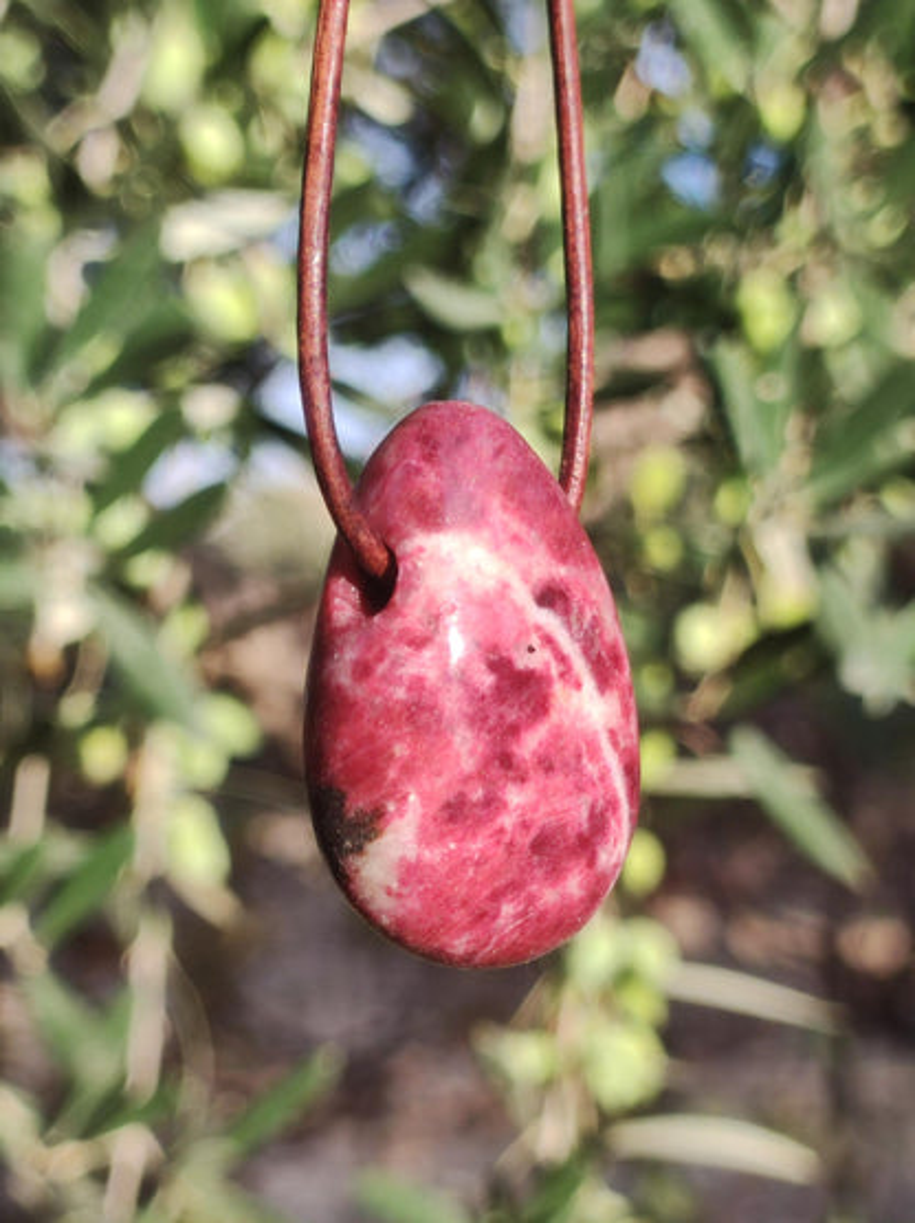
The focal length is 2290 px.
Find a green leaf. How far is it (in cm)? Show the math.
Position in the image: (715, 1147)
Edge pixels: (610, 1131), (819, 1162)
Apparent size = sqrt((819 - 610)**2 + (1162 - 1131)**2) = 211 px
Actual size ~ 4.2 cm
Depth = focal length * actual size / apparent size = 2290 * 4.2 / 211 = 45.6 cm
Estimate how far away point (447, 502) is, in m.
0.216
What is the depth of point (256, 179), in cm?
37.5
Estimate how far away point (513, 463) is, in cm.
22.0
